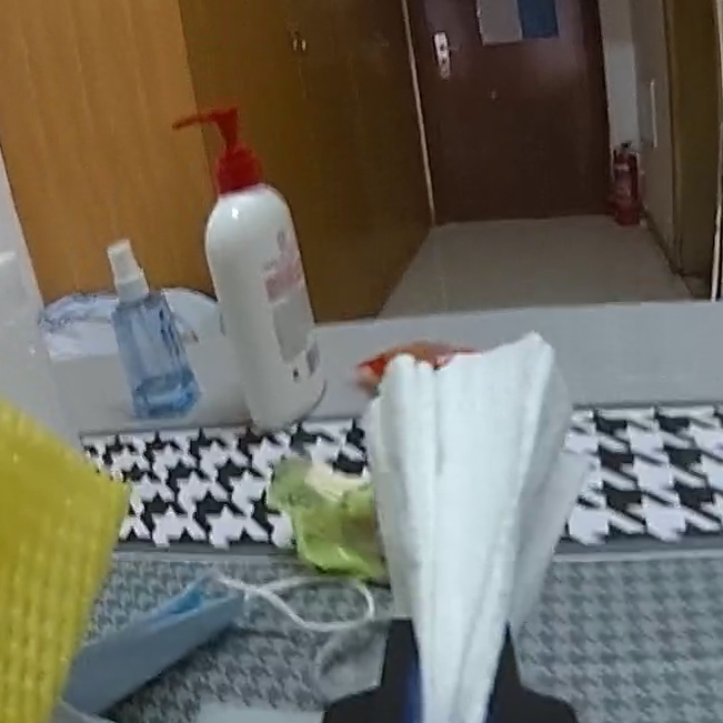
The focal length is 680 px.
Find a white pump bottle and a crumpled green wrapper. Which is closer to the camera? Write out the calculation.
White pump bottle: pixel (261, 309), depth ≈ 37.6 cm
Crumpled green wrapper: pixel (334, 520), depth ≈ 28.4 cm
Comparison: 28.4 < 37.6
Answer: crumpled green wrapper
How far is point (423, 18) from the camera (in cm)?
311.2
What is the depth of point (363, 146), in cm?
247.8
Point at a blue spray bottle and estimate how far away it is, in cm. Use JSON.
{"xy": [150, 351], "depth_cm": 43.5}
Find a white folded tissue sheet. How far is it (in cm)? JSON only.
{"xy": [467, 508], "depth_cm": 11.5}
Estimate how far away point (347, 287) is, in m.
2.263
